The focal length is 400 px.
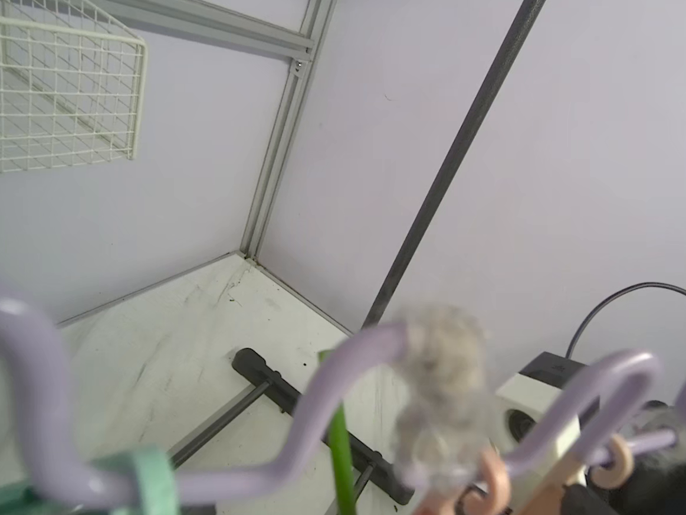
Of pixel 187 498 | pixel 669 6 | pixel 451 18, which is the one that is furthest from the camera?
pixel 451 18

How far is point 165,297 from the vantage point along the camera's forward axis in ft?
2.241

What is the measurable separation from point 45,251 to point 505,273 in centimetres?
64.6

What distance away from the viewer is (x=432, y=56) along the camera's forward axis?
628 mm

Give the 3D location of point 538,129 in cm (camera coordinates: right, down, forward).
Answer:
(29.8, -18.1, 57.8)

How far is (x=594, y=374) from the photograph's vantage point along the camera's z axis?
0.099 meters

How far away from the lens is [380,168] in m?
0.718

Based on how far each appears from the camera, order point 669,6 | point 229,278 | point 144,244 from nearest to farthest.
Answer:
point 669,6 → point 144,244 → point 229,278

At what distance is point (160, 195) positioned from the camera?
634mm

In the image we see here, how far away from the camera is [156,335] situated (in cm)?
61.5

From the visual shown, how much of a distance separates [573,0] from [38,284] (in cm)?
77.1

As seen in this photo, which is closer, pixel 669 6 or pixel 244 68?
pixel 669 6

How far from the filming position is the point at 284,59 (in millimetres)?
703

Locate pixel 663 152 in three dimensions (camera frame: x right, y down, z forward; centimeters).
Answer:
(44.6, -13.7, 50.6)

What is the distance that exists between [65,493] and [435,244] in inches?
26.60

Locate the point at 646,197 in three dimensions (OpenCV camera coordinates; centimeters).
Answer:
(44.0, -8.2, 52.9)

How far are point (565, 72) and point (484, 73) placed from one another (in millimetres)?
114

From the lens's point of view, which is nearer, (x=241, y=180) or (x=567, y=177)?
(x=567, y=177)

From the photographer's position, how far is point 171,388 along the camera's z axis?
552 millimetres

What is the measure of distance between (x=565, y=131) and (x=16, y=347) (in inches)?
25.71

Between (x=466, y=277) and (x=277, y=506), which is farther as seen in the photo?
(x=466, y=277)

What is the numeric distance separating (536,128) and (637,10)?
17.4 cm

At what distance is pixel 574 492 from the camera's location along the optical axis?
8.6cm
